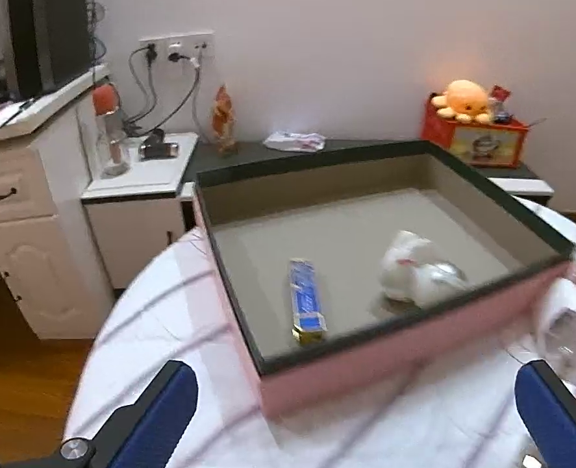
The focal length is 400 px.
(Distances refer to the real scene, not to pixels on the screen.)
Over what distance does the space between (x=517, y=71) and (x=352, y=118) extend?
2.127 feet

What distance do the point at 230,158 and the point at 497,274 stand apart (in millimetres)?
981

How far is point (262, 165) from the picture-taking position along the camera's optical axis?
0.37m

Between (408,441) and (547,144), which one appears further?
(547,144)

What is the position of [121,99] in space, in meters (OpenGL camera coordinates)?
(-0.553, 0.432, -1.174)

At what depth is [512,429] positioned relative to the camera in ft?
0.66

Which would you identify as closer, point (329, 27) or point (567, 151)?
point (329, 27)

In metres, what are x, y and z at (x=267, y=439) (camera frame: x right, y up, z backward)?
(-0.015, -0.117, -0.209)

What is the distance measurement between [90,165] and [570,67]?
5.567 ft

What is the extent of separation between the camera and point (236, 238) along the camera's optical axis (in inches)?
14.39

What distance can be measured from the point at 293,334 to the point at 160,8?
1134 mm

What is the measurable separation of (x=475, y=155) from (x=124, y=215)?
41.92 inches

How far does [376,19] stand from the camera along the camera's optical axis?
1.10 m

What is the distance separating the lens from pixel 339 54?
1161 millimetres

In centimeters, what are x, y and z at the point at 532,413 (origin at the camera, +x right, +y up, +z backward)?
(6.2, -4.7, -8.2)

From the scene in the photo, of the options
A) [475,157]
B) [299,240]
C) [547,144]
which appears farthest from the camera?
[547,144]

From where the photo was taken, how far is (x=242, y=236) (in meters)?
0.37

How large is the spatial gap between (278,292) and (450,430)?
0.536ft

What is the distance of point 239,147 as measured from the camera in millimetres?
1263

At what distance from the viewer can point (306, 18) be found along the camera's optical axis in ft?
3.56

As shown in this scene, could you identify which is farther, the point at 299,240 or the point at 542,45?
the point at 542,45

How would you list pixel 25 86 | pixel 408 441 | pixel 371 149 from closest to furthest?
pixel 408 441
pixel 371 149
pixel 25 86

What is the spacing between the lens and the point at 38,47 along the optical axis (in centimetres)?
76.6
